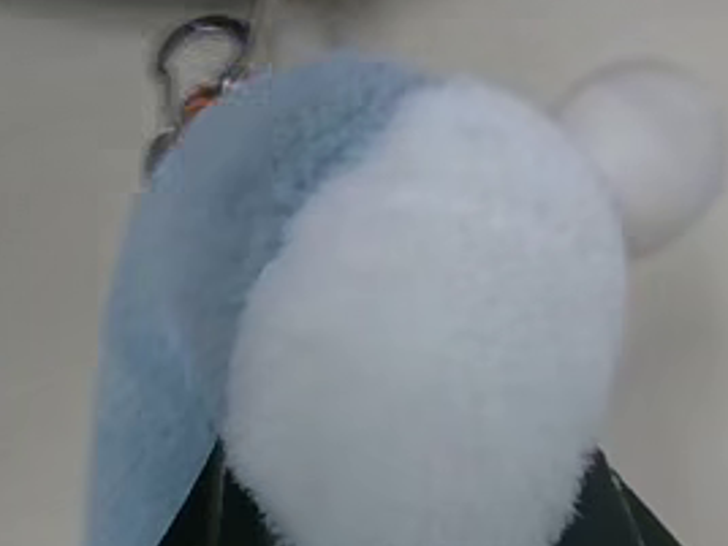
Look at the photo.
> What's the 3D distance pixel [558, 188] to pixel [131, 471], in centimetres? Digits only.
4.5
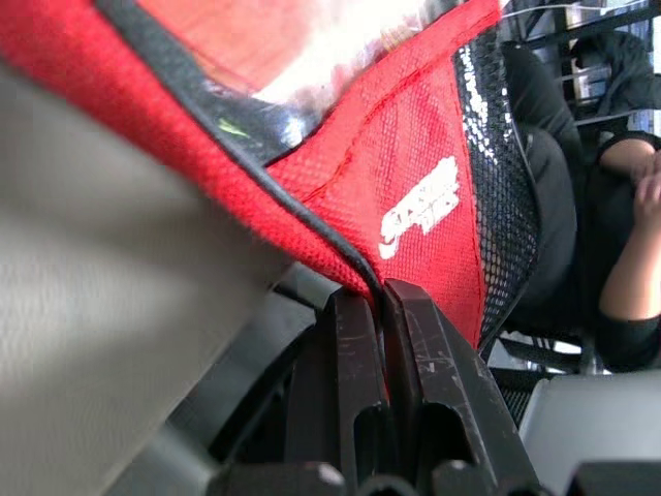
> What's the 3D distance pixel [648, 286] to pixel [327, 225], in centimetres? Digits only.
88.3
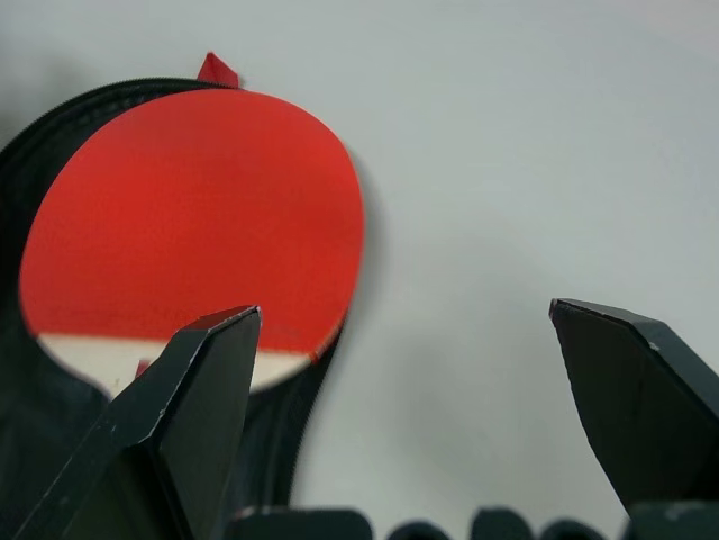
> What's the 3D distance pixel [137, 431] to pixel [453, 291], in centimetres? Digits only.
18.3
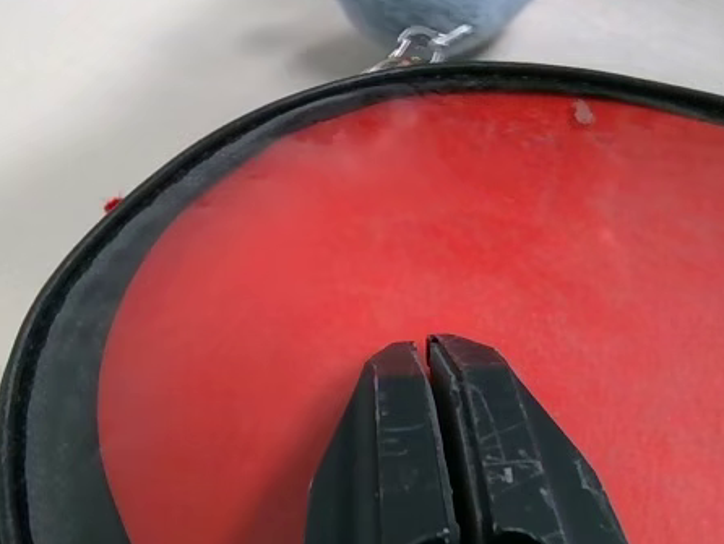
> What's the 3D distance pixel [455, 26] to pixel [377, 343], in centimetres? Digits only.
11.3
